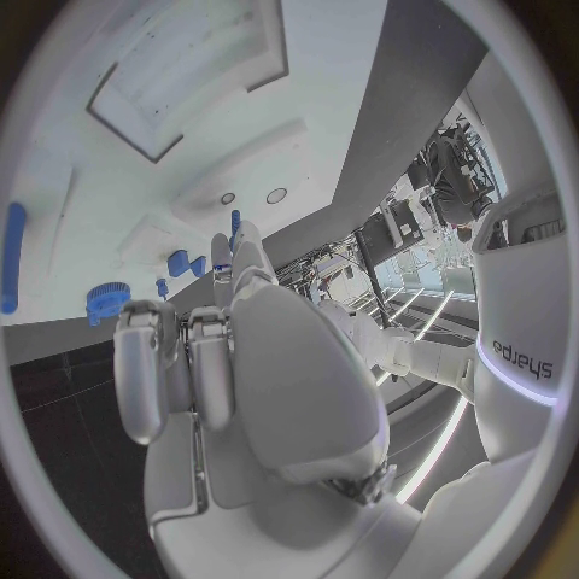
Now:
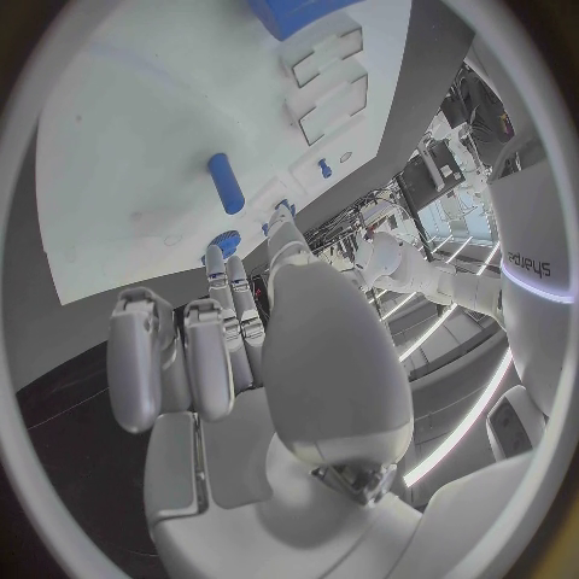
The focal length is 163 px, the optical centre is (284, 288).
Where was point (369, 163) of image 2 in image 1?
[323, 210]
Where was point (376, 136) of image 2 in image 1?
[331, 172]
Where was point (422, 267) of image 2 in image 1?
[377, 338]
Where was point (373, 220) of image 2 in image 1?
[328, 272]
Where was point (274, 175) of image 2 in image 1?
[141, 216]
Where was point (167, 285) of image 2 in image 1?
[60, 326]
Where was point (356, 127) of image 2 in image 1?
[290, 143]
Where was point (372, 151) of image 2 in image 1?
[324, 194]
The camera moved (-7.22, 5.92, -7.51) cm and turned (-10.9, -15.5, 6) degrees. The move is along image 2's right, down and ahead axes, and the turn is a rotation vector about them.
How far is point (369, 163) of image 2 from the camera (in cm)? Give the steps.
Match in image 1: (323, 210)
Lens distortion: too large to triangulate
Depth ≈ 29.6 cm
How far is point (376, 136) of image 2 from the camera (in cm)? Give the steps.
Match in image 1: (331, 172)
Lens distortion: too large to triangulate
Depth ≈ 19.7 cm
